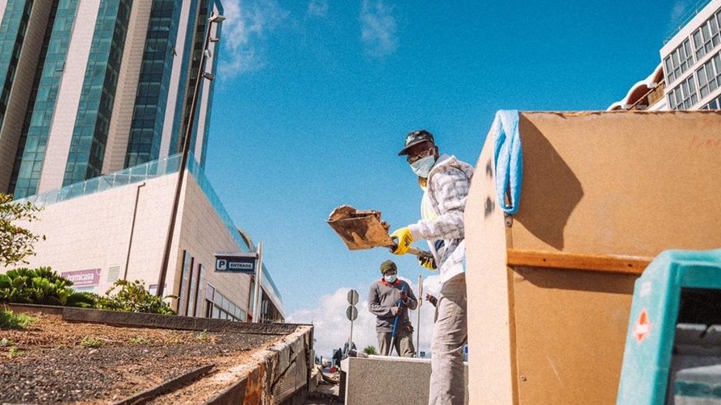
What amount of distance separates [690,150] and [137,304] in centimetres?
1316

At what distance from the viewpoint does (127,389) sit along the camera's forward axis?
208cm

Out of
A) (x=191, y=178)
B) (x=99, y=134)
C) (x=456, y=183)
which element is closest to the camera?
(x=456, y=183)

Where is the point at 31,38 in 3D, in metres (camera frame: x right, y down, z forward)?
(-33.47, -16.73, 51.54)

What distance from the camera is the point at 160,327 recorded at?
24.6 ft

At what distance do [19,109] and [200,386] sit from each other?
58293 mm

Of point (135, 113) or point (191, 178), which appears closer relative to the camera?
point (191, 178)

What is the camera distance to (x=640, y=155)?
7.41ft

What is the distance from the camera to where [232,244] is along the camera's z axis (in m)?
34.2

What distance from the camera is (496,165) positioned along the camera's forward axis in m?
2.32

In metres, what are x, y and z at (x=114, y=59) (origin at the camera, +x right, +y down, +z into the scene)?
(-22.89, -13.31, 47.63)

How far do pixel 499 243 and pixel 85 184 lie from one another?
30.1 m

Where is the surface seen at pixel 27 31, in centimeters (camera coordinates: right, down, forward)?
(-3351, -1716, 5081)

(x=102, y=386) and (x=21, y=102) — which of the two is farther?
(x=21, y=102)

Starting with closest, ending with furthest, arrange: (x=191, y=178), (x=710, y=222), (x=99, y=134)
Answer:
(x=710, y=222)
(x=191, y=178)
(x=99, y=134)

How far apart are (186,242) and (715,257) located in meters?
24.7

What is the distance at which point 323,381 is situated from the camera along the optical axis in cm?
898

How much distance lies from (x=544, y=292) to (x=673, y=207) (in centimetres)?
61

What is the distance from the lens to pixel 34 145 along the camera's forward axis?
44112mm

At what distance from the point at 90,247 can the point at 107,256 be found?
169cm

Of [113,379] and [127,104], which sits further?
[127,104]

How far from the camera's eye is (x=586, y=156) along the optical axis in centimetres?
228

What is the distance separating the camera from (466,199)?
11.3ft
